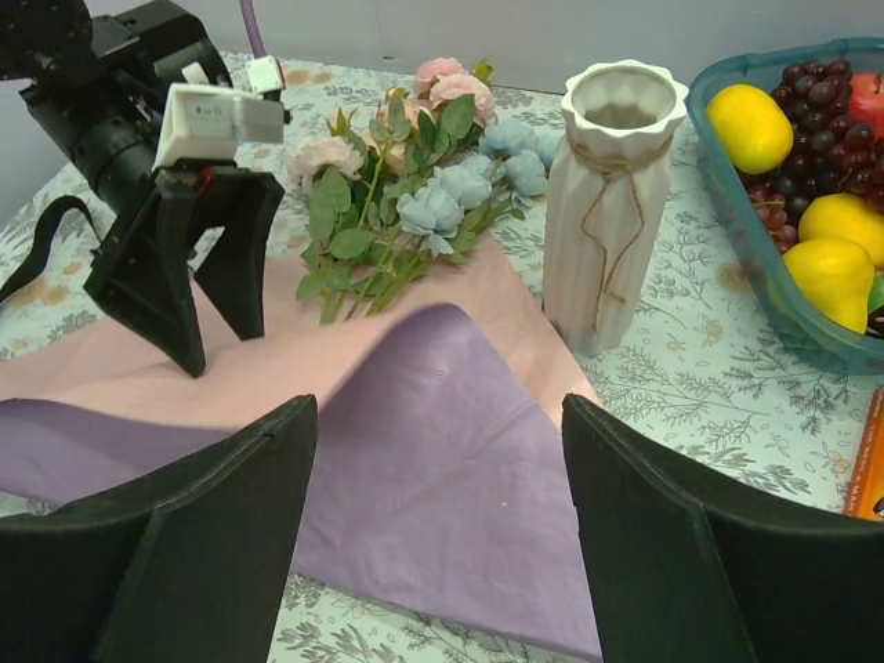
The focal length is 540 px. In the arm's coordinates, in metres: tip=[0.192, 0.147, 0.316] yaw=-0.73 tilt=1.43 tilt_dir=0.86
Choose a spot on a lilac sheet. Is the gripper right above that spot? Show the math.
Lilac sheet: at (439, 514)
Where the gripper would land: (492, 569)
Gap right in the picture: about -0.036 m
Gap up in the picture: about 0.037 m
Picture right, in the arm's axes = (cos(yaw), sin(yaw)) = (cos(-0.73), sin(-0.73)) = (0.745, -0.667)
Picture up, in the arm's axes = (-sin(yaw), cos(yaw)) = (0.667, 0.745)
Move = gap right * picture right + gap up * picture up = -0.036 * (0.745, -0.667) + 0.037 * (0.667, 0.745) = (-0.002, 0.052) m
Goal = tip + move = (0.192, 0.147) + (-0.002, 0.052) = (0.190, 0.199) m
Length of the move = sqrt((-0.002)^2 + 0.052^2) = 0.052 m
Lined up (within 0.02 m)? 0.052 >= 0.02, so no
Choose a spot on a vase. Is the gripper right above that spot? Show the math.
Vase: at (625, 109)
Where the gripper would land: (492, 569)
Gap right in the picture: about 0.105 m
Gap up in the picture: about 0.240 m
Picture right, in the arm's axes = (cos(yaw), sin(yaw)) = (cos(-0.73), sin(-0.73)) = (0.745, -0.667)
Picture up, in the arm's axes = (-sin(yaw), cos(yaw)) = (0.667, 0.745)
Move = gap right * picture right + gap up * picture up = 0.105 * (0.745, -0.667) + 0.240 * (0.667, 0.745) = (0.238, 0.109) m
Goal = tip + move = (0.192, 0.147) + (0.238, 0.109) = (0.430, 0.256) m
Length of the move = sqrt(0.238^2 + 0.109^2) = 0.262 m
Lined up (within 0.02 m)? 0.262 >= 0.02, so no
